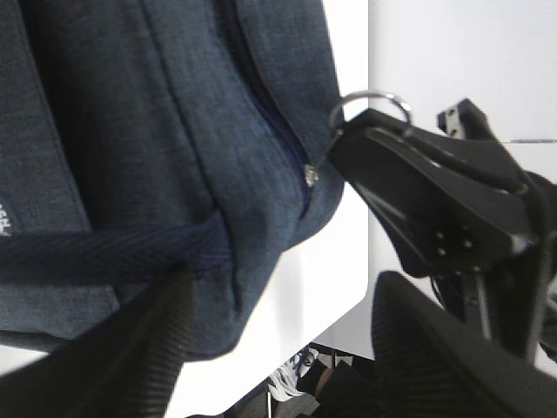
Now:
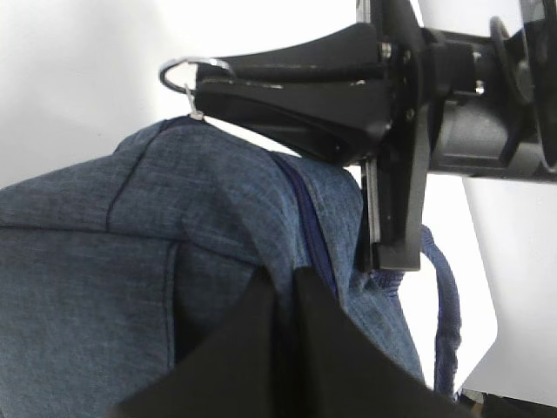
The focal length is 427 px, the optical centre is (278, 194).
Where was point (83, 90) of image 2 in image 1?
out of view
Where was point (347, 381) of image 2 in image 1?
on the gripper
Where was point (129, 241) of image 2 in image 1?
out of view
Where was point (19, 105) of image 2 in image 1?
out of view
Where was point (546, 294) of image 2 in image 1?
hidden
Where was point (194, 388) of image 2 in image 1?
on the gripper
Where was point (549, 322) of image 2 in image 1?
hidden
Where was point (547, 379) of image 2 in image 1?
hidden
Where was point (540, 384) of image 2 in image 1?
hidden
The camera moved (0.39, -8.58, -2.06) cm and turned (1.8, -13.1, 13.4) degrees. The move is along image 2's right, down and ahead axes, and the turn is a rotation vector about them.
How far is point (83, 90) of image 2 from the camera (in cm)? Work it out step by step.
Same point in image 1: out of view, so can't triangulate
Depth by eye ≈ 31.5 cm
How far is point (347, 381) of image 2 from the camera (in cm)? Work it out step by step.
Same point in image 1: it moves with the camera, so can't triangulate
Depth by eye ≈ 6.6 cm
